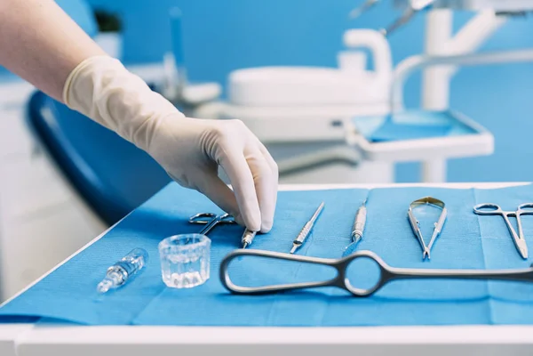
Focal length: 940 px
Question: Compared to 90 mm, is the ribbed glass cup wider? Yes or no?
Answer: no

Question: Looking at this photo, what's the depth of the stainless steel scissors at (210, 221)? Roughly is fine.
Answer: around 859 mm

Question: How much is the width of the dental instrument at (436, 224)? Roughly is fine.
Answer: around 30 mm

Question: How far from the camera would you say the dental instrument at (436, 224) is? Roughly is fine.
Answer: around 804 mm

